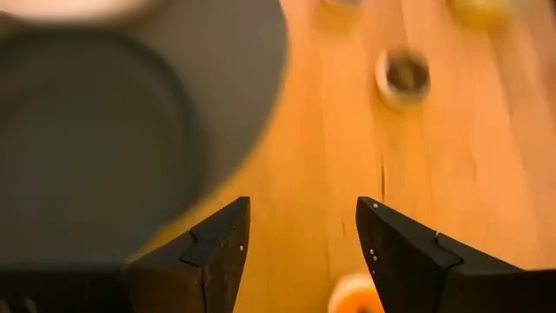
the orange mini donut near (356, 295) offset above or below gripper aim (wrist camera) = down 10.5 cm
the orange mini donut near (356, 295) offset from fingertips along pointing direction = 6.0 cm
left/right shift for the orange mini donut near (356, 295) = right 4.4 cm
